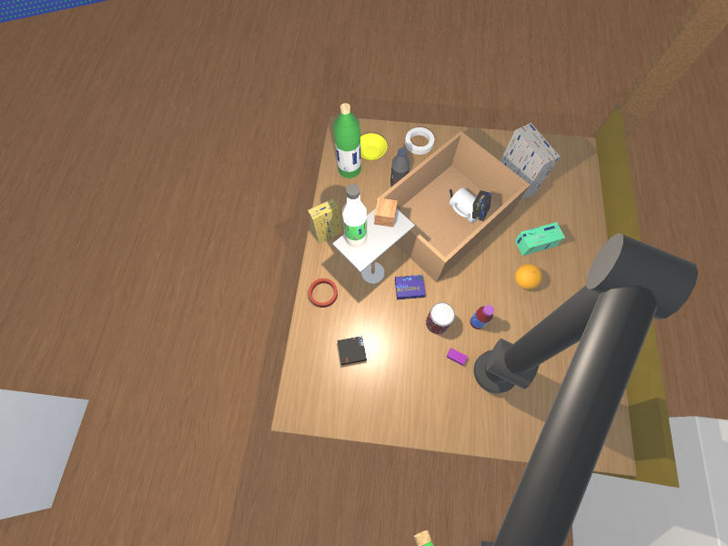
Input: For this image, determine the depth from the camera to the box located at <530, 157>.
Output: 4.3 ft
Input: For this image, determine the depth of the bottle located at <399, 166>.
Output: 4.5 ft
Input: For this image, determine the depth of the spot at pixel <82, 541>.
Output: 6.2 ft
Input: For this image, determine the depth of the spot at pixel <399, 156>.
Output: 4.4 ft
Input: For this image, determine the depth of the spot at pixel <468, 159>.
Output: 4.7 ft
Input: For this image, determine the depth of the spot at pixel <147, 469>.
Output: 6.6 ft
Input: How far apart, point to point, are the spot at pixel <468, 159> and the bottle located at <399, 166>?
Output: 0.9 ft
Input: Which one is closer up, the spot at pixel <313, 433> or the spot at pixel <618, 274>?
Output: the spot at pixel <618, 274>
